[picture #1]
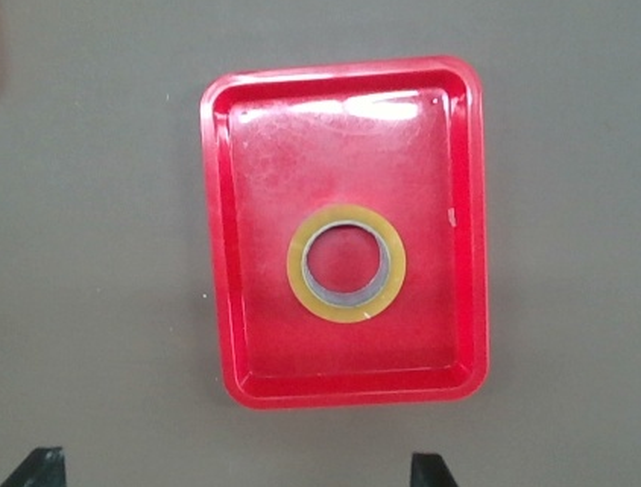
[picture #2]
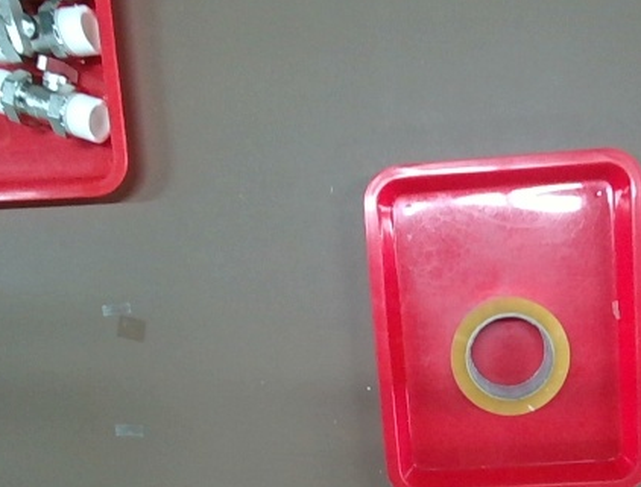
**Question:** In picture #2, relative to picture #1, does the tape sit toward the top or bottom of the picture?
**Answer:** Bottom

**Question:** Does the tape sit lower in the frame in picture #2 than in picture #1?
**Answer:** Yes

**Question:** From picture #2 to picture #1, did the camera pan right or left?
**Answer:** Right

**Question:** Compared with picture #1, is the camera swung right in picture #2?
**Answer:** No

